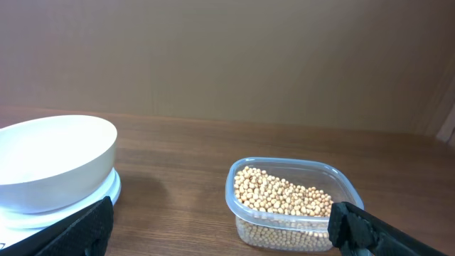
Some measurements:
For the fingers to line up with the white scale at 21,225, the hand should shift 23 centimetres left.
Right now, the white bowl at 57,148 is 38 centimetres from the gripper tips.
To line the gripper up with the white scale at 21,225 in its own frame, it must move 14 centimetres down.
In camera coordinates, the white scale at 21,225 has a depth of 26 centimetres.
